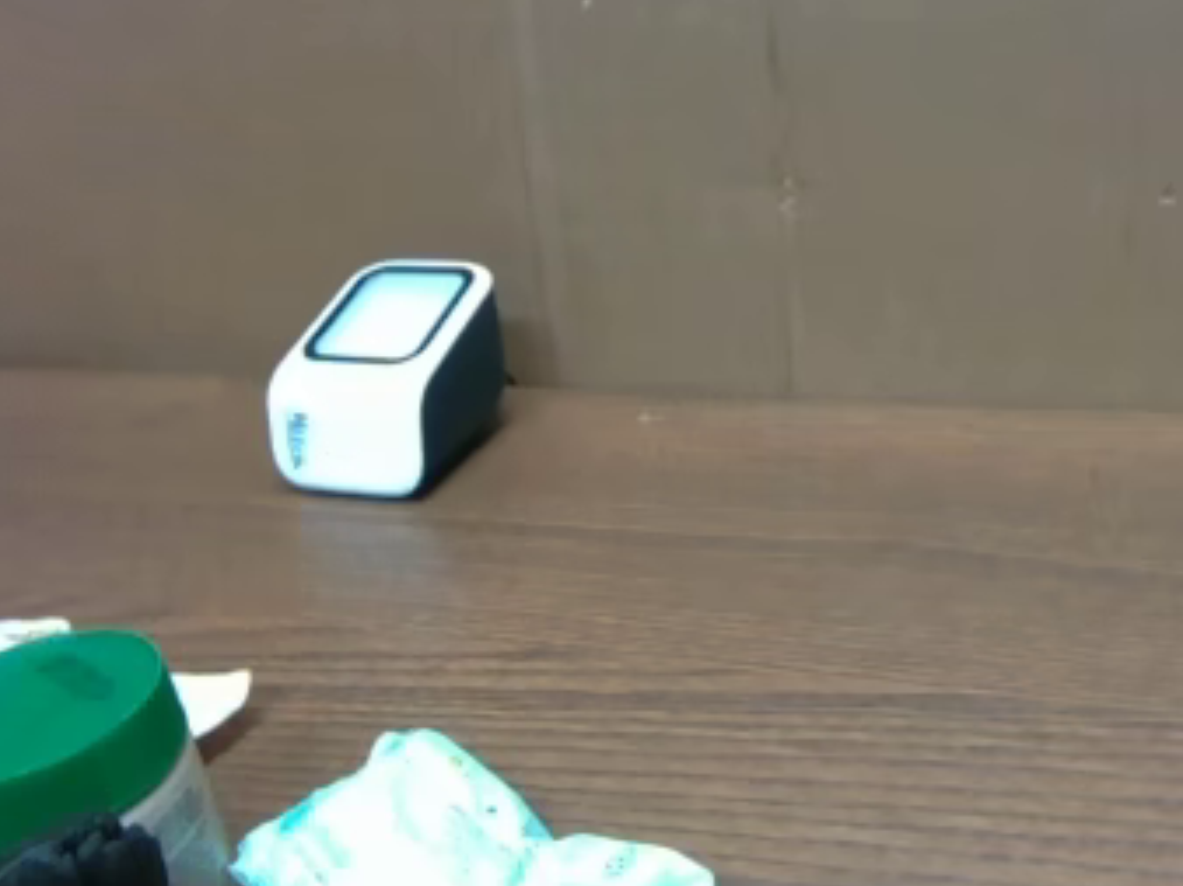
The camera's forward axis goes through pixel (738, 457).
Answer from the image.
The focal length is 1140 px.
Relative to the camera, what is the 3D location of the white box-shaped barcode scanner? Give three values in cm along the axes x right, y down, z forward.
(-17.1, -3.4, 55.3)
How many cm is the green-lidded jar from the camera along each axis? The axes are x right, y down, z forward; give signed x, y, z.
(-17.2, 7.0, 27.9)
